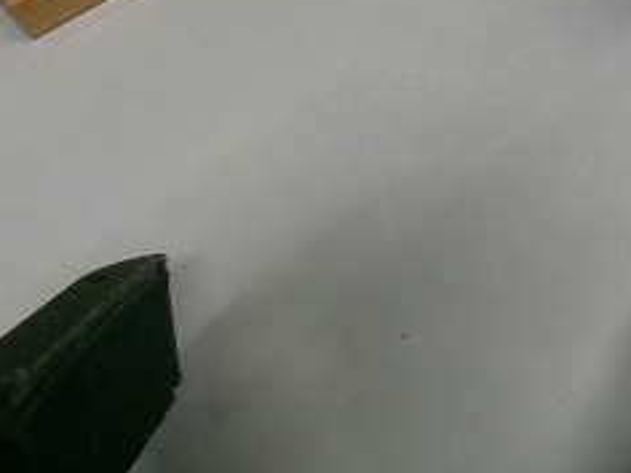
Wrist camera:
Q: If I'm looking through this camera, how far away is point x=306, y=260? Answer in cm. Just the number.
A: 11.3
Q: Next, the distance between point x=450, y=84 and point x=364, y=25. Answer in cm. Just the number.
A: 2.6
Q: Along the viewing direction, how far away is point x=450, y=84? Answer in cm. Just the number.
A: 12.7
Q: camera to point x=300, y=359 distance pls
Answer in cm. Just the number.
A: 10.4
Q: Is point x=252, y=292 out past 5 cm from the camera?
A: yes
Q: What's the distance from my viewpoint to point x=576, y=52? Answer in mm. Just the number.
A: 127
